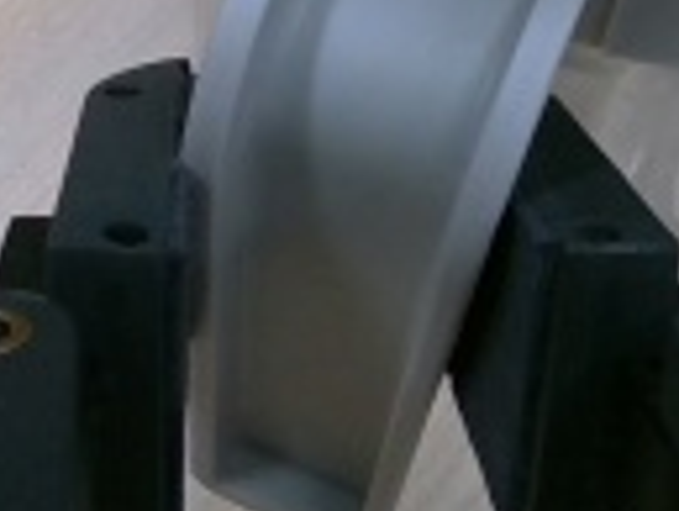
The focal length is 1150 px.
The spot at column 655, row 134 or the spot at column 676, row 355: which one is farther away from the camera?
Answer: The spot at column 655, row 134
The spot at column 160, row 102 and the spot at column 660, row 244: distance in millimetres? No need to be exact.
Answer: 46 millimeters
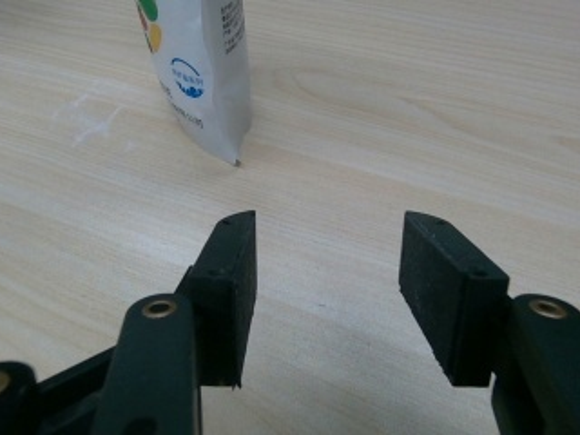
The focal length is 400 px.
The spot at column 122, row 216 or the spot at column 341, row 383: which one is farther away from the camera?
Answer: The spot at column 122, row 216
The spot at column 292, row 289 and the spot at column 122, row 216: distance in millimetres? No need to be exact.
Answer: 85 millimeters
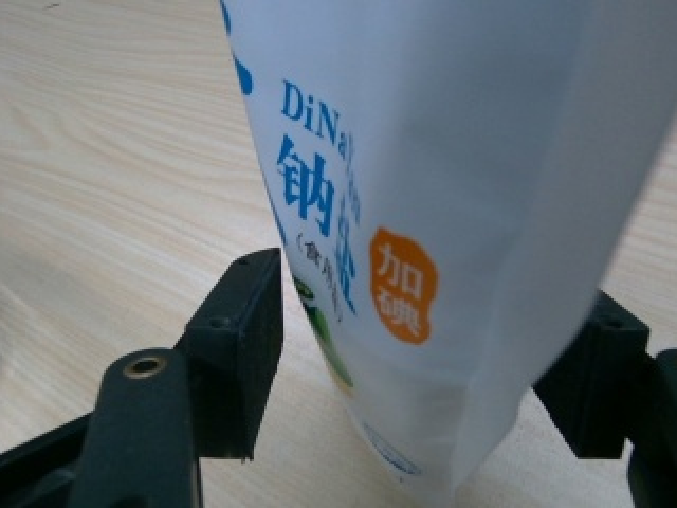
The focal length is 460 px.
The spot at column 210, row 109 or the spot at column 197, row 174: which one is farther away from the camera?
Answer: The spot at column 210, row 109
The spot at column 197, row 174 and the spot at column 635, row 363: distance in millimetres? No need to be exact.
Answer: 227 millimeters
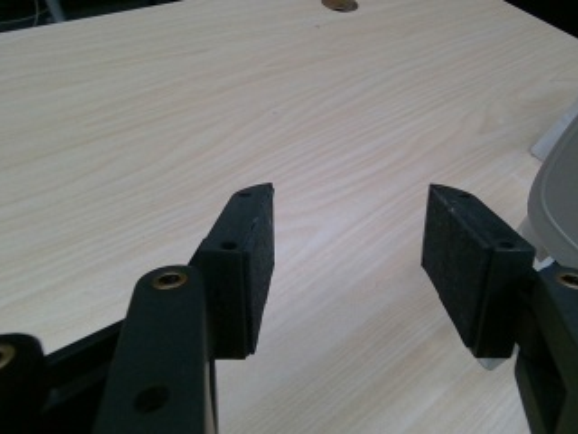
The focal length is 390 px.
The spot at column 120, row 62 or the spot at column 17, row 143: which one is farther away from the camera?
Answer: The spot at column 120, row 62
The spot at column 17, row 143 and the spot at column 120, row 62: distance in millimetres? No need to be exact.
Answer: 128 millimeters
